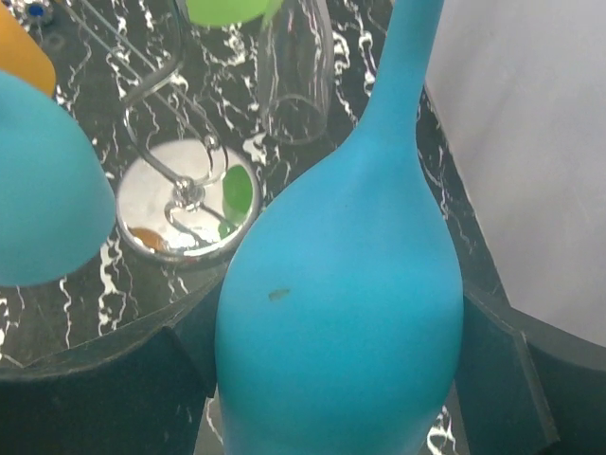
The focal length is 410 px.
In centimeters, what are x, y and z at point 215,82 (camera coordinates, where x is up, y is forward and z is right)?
(17.8, 51.9, -10.6)

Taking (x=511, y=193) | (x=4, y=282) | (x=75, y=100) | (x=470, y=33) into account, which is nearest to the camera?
(x=4, y=282)

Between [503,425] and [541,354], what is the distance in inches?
0.92

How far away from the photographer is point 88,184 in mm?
206

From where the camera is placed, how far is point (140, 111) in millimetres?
494

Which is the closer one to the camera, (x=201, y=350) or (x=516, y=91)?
(x=201, y=350)

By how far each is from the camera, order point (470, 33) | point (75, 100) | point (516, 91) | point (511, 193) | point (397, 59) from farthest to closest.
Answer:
point (75, 100) > point (470, 33) > point (511, 193) > point (516, 91) > point (397, 59)

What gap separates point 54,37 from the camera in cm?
53.2

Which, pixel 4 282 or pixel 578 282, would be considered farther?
pixel 578 282

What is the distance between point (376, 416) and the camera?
0.095 metres

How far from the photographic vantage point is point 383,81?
0.261 feet

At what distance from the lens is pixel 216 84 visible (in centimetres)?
51.8

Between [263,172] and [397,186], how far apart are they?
39.2 centimetres

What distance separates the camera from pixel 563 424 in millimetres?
63

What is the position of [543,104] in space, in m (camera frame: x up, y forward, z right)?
(0.104, 0.327, 0.202)

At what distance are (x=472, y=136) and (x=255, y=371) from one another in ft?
1.378

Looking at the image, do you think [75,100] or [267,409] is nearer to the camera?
[267,409]

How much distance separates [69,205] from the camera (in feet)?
0.655

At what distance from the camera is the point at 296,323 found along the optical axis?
3.65 inches

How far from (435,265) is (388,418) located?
38mm

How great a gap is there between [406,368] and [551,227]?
1.046 ft

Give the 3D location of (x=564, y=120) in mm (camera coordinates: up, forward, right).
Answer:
(85, 308, 209)

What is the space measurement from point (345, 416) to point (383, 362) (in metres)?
0.016
